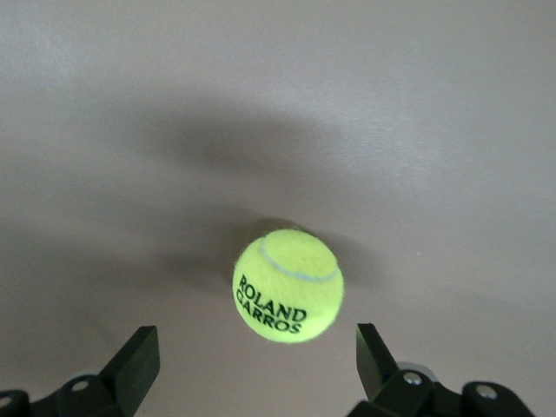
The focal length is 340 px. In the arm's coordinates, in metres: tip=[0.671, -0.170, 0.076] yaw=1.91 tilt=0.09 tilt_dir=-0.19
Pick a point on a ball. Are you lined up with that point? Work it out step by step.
Ball: at (288, 280)
Where the gripper would land: (261, 311)
Error right in the picture ≈ 0.015 m
Error up in the picture ≈ 0.018 m
Picture right, in the arm's axes = (cos(yaw), sin(yaw)) = (cos(1.91), sin(1.91)) = (-0.333, 0.943)
Picture up, in the arm's axes = (-sin(yaw), cos(yaw)) = (-0.943, -0.333)
Move = error right × picture right + error up × picture up = 0.015 × (-0.333, 0.943) + 0.018 × (-0.943, -0.333) = (-0.022, 0.008) m
Goal = tip + move = (0.671, -0.170) + (-0.022, 0.008) = (0.649, -0.162) m
Length of the move = √((-0.022)² + 0.008²) = 0.023 m
Lined up (within 0.02 m)? 0.023 ≥ 0.02, so no
